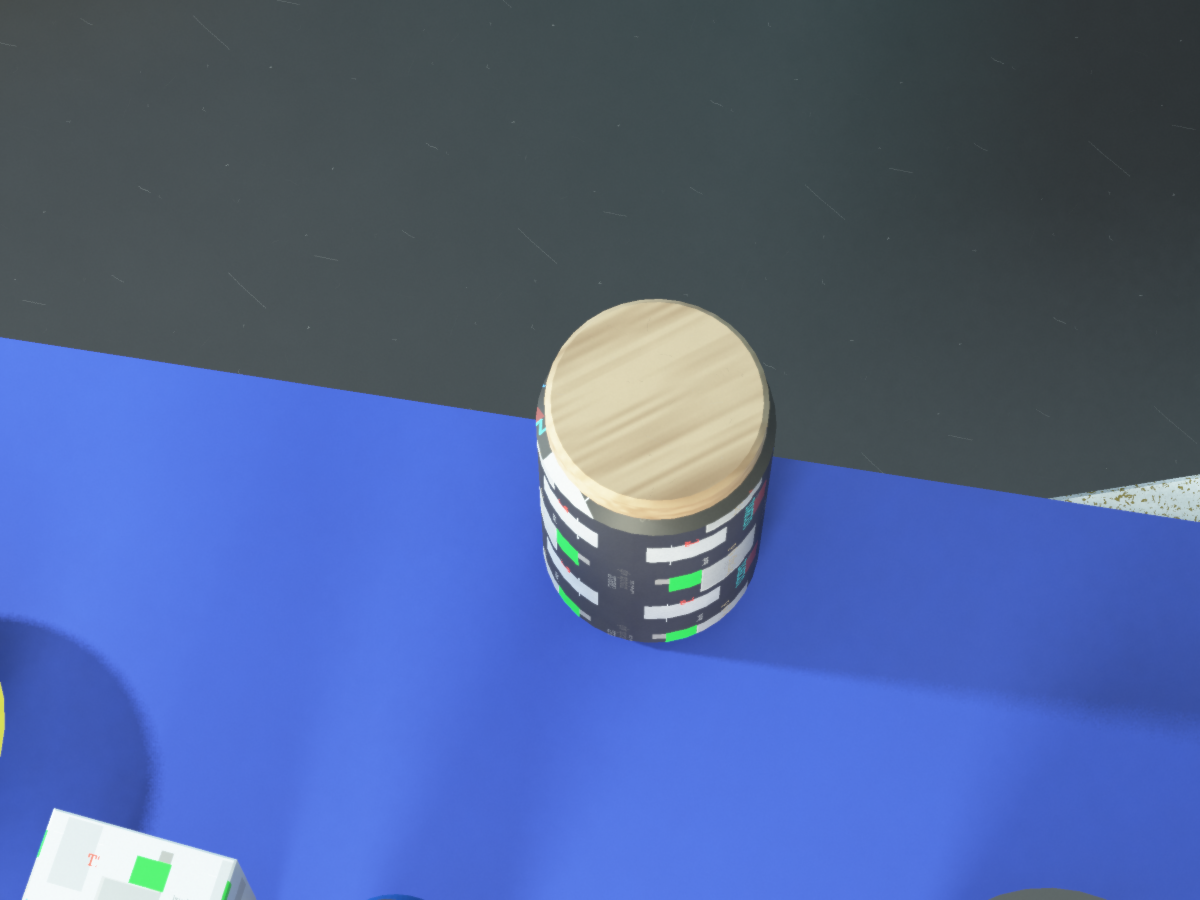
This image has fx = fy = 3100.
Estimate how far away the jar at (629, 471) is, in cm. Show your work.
True size ≈ 7.9 cm
Edges: (539, 477), (771, 464)
Size in the image = √((771 − 539)² + (477 − 464)²) = 232 px
Depth = focal length × true size ÷ size in the image = 3100 × 7.9 ÷ 232 = 105.6 cm
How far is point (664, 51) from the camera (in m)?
2.063
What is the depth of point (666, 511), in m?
1.017
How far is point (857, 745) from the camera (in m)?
1.135
